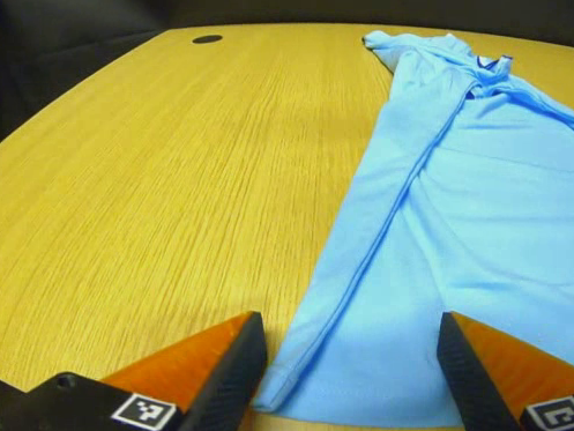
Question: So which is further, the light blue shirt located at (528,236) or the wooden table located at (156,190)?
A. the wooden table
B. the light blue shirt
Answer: A

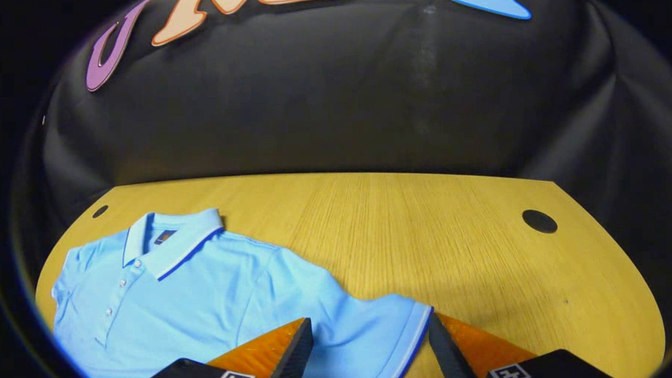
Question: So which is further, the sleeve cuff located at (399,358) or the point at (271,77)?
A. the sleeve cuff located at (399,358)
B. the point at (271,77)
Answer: B

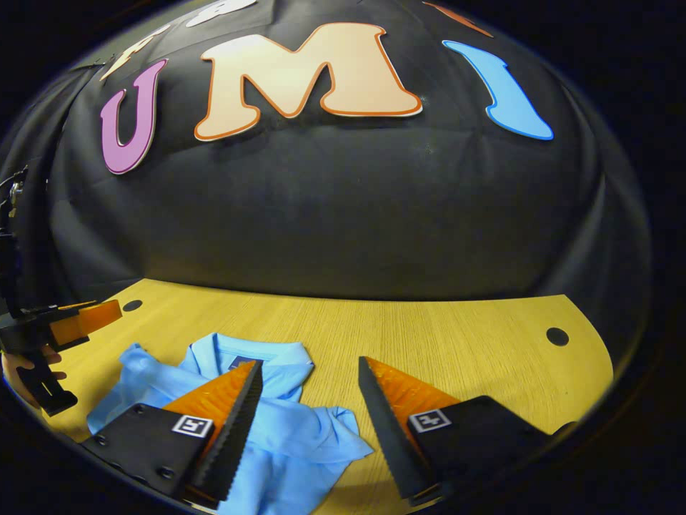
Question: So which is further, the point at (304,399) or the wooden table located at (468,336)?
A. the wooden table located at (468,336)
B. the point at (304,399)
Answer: A

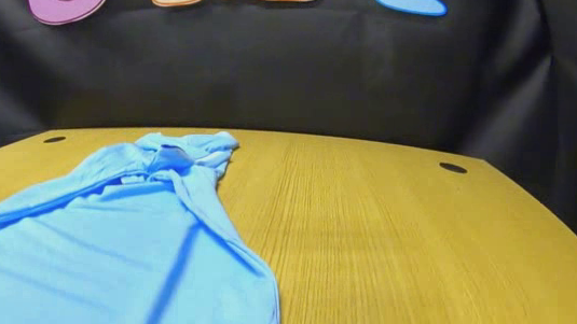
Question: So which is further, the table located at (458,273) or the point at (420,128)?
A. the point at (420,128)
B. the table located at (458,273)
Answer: A

